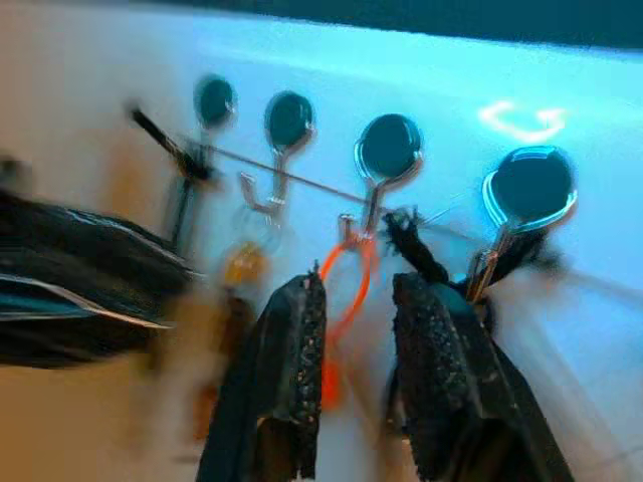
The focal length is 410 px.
**Question:** Judging from the image, how far is the point at (200,107) from the point at (247,159)? Answer in centimetres.
**Answer:** Around 3.9 cm.

**Question:** What's the distance to the point at (247,159) from the camera position? Answer in centimetres.
**Answer:** Around 17.0 cm.

**Question:** As seen in the photo, which lies farther from the camera: the point at (304,382) or the point at (529,181)?
**Answer:** The point at (529,181).

**Question:** Can you tell how far the point at (81,341) is from the camera? Answer in centimetres.
**Answer:** Around 10.3 cm.

